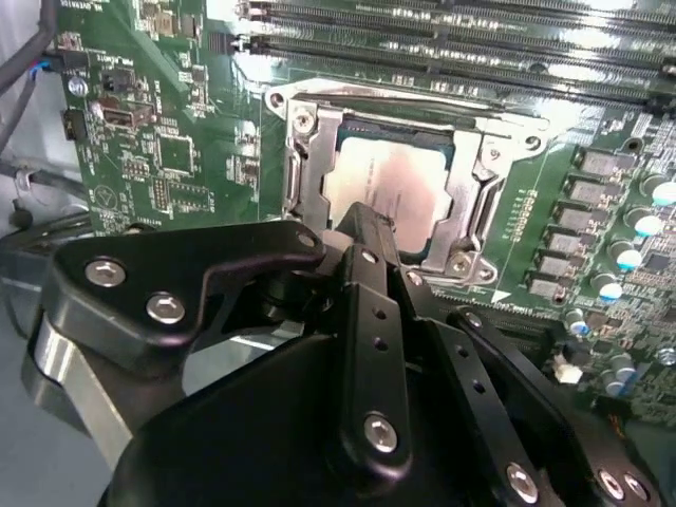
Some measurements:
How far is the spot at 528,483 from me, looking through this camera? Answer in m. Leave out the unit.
0.067
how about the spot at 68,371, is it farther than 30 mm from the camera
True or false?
true
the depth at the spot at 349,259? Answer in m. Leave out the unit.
0.118
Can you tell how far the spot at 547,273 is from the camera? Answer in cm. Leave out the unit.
16.4
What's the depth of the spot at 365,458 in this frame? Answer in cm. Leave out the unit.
5.8
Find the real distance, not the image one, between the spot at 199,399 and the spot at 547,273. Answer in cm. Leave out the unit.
14.5
